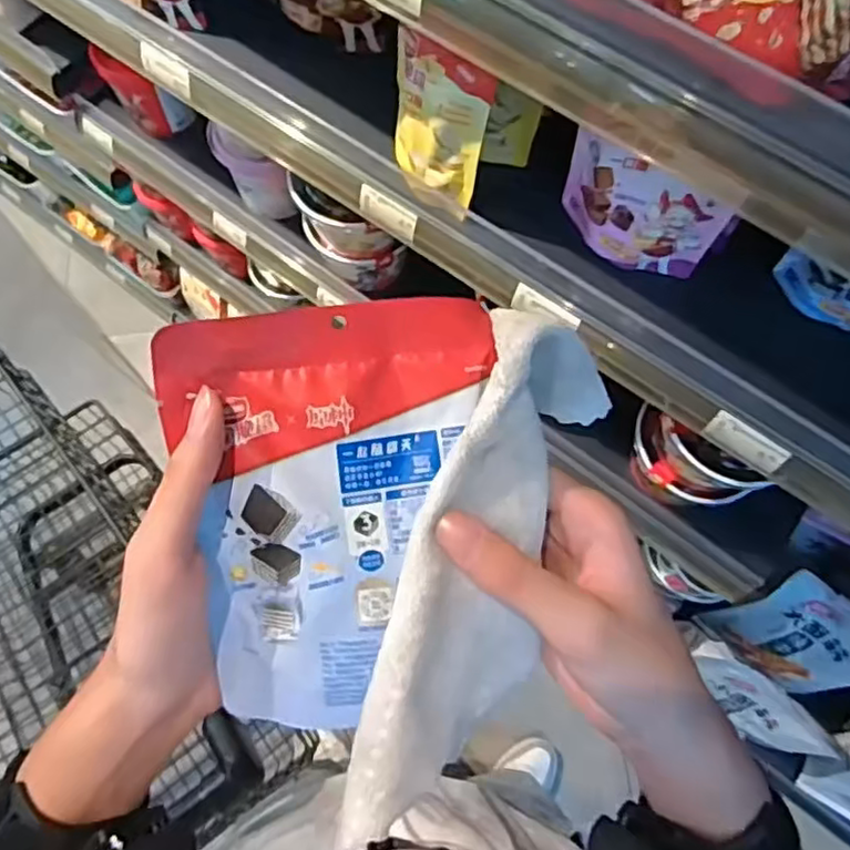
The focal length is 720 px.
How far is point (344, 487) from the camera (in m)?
0.286
